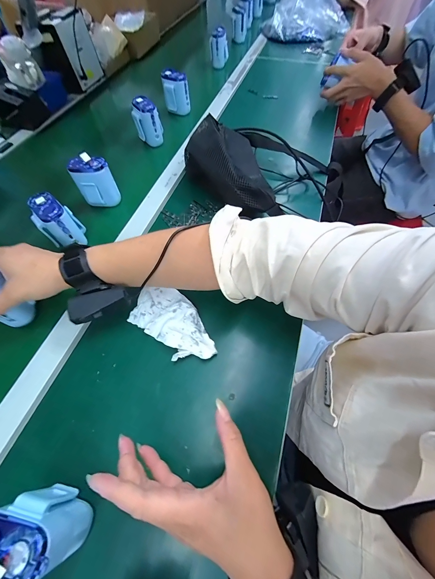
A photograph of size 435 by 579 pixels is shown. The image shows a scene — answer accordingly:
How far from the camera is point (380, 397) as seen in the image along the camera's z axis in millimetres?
194

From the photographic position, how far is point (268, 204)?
0.402 metres

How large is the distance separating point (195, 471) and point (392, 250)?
29.4 centimetres

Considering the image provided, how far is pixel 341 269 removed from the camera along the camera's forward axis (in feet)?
0.672

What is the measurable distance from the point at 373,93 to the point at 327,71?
0.408ft

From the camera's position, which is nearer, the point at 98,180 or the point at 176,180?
the point at 98,180

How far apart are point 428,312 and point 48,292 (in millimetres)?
382

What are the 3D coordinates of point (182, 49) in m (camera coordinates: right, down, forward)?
(-0.174, -1.195, 1.186)

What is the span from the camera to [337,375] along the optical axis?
25.9cm

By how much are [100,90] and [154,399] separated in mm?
990

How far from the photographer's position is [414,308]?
0.174m

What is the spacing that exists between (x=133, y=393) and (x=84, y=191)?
37.1 centimetres

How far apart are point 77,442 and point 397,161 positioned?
3.149ft

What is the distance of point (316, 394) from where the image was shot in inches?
10.43

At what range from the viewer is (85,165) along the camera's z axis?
417 millimetres

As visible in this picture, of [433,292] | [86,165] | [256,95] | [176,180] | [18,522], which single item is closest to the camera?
[433,292]

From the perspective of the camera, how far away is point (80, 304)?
0.295m

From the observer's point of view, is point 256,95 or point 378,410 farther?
point 256,95

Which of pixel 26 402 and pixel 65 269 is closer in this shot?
pixel 65 269

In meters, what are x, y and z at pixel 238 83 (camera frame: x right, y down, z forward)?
(0.065, -0.639, 0.740)

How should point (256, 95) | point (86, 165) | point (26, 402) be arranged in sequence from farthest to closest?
point (256, 95) > point (86, 165) > point (26, 402)

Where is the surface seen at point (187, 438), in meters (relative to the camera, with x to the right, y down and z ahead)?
(-0.035, 0.176, 0.282)

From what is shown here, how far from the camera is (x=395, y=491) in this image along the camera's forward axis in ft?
0.575
